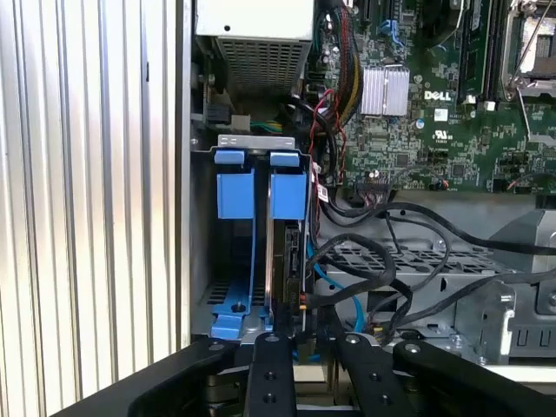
Relative to the camera, the silver-grey disk at (285, 261) sits at a depth of 210 mm.
The distance between the lens and the surface at (474, 386) is 79 mm.
The surface at (248, 49) is at a depth of 196 mm.
The vector from the surface at (454, 96) to the surface at (20, 395) has a length of 542 mm.
Comparing the surface at (266, 23) and the surface at (454, 96), the smaller distance from the camera belongs to the surface at (266, 23).
The vector from the surface at (474, 386) to the surface at (446, 167) has a length of 302 mm.
distance from the silver-grey disk at (285, 261) to the surface at (248, 49) is roughly 126 mm
The surface at (20, 395) is at a depth of 361 mm.
